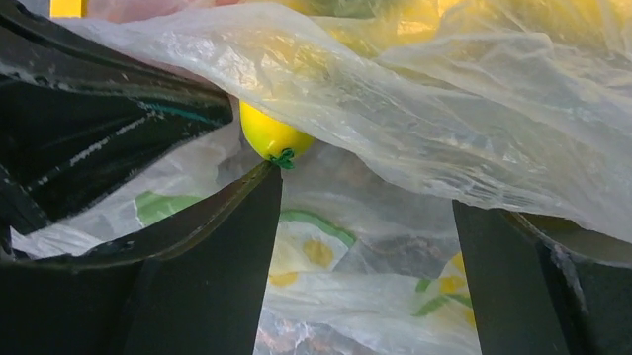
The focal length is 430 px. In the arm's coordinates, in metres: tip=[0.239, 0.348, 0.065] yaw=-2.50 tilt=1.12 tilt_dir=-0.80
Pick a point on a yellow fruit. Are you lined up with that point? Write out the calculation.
Yellow fruit: at (280, 142)
Where the gripper would land if lowered vertically: (397, 179)
Error right in the image: about -0.025 m
Error up in the image: about 0.007 m
Image right, in the arm's axes = (cos(yaw), sin(yaw)) = (cos(-2.50), sin(-2.50)) = (-0.801, -0.598)
Image up, in the arm's axes = (-sin(yaw), cos(yaw)) = (0.598, -0.801)
Move = error right * image right + error up * image up = -0.025 * (-0.801, -0.598) + 0.007 * (0.598, -0.801) = (0.024, 0.009) m
Goal = tip + move = (0.239, 0.348) + (0.024, 0.009) = (0.263, 0.357) m
Length of the move = sqrt(0.024^2 + 0.009^2) = 0.026 m
Lined up (within 0.02 m)? 0.026 >= 0.02, so no
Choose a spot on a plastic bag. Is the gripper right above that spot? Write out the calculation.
Plastic bag: at (530, 45)
Where the gripper would land if lowered vertically: (397, 179)
Error right in the image: about 0.063 m
Error up in the image: about 0.056 m
Image right, in the arm's axes = (cos(yaw), sin(yaw)) = (cos(-2.50), sin(-2.50)) = (-0.801, -0.598)
Image up, in the arm's axes = (-sin(yaw), cos(yaw)) = (0.598, -0.801)
Move = error right * image right + error up * image up = 0.063 * (-0.801, -0.598) + 0.056 * (0.598, -0.801) = (-0.017, -0.083) m
Goal = tip + move = (0.239, 0.348) + (-0.017, -0.083) = (0.222, 0.265) m
Length of the move = sqrt((-0.017)^2 + (-0.083)^2) = 0.085 m
Lined up (within 0.02 m)? 0.085 >= 0.02, so no
